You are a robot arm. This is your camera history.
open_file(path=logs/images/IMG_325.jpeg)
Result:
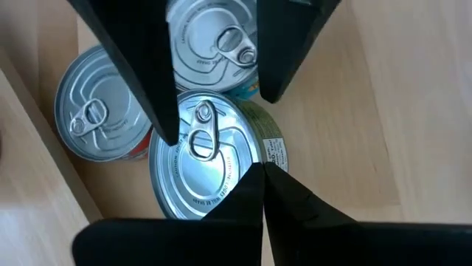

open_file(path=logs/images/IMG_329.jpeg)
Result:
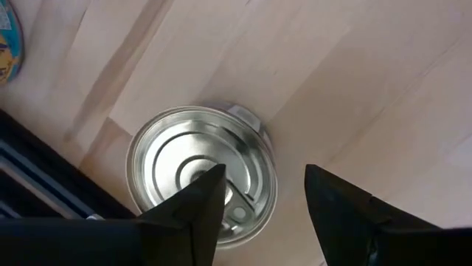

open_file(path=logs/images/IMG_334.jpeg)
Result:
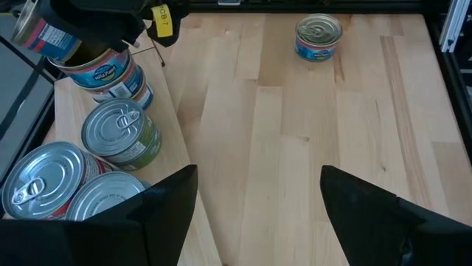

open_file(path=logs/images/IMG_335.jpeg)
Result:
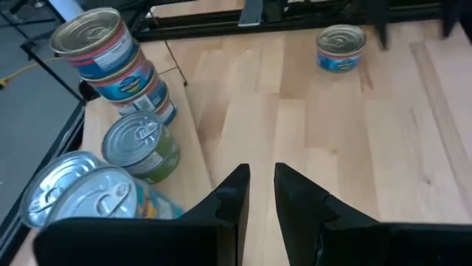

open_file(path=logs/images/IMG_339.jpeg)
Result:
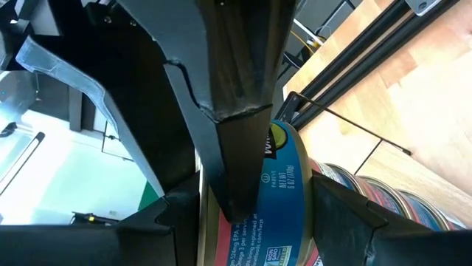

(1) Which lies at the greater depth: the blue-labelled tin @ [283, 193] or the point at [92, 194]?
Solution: The point at [92, 194]
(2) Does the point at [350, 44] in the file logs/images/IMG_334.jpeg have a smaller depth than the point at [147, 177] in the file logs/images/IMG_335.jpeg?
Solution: No
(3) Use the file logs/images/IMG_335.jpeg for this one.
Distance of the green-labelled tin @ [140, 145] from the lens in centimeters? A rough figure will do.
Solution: 30 cm
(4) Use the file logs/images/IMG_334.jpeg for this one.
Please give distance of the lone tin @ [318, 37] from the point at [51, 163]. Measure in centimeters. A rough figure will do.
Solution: 44 cm
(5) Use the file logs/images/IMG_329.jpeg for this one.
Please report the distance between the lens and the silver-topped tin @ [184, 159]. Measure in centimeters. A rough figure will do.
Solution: 12 cm
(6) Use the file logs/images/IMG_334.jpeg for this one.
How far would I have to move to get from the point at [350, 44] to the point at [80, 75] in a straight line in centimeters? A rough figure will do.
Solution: 47 cm
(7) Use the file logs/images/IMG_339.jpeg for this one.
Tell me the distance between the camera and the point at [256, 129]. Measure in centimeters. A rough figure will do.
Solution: 7 cm
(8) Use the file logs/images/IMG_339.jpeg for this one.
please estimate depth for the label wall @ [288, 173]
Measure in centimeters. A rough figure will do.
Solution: 9 cm
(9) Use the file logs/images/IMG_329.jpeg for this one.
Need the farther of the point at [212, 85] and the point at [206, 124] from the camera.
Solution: The point at [212, 85]
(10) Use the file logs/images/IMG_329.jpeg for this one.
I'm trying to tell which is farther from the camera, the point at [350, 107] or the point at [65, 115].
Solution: The point at [65, 115]
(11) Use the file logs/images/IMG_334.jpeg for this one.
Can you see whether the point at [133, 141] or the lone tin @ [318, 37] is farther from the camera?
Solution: The lone tin @ [318, 37]
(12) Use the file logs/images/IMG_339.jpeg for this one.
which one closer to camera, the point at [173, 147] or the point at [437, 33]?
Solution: The point at [173, 147]
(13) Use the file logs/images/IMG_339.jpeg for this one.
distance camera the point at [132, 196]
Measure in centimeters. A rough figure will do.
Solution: 365 cm
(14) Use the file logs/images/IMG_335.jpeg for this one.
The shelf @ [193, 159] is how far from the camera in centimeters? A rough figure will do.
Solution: 35 cm
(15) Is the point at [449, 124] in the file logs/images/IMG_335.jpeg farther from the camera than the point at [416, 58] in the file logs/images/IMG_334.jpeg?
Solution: No
